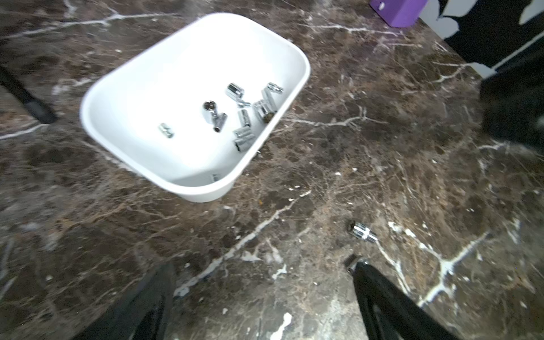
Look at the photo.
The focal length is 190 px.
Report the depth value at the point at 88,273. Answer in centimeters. Somewhere near 17.3 centimeters.
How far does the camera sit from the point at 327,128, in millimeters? Approximately 300 millimeters.
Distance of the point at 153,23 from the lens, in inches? That's 13.3 inches.
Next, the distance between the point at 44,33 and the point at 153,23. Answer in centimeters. Straight line: 15.2 centimeters.
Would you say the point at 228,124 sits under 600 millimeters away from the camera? yes
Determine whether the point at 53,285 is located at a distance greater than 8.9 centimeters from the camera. yes
